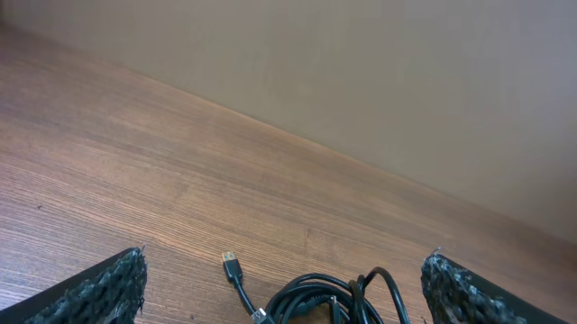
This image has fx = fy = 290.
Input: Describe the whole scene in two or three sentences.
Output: A coiled black cable with a USB-style plug lies on a brown wood-grain surface near the bottom of the view. Two dark, textured gripper fingers reach in from the lower left and lower right corners. Behind the surface is a plain greyish-beige background.
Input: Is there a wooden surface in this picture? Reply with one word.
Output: Yes
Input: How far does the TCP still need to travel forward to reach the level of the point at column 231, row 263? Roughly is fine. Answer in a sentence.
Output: The remaining forward travel before the fingers are even with the point at column 231, row 263 is 0.14 meters.
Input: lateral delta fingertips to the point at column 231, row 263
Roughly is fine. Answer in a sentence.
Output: Lining my fingers up with the point at column 231, row 263 takes a sideways move of 0.06 meters left.
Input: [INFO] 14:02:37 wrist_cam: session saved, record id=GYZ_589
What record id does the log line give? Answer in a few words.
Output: GYZ_589
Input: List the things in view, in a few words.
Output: Coiled black cable, wooden surface, two gripper fingers, plain background
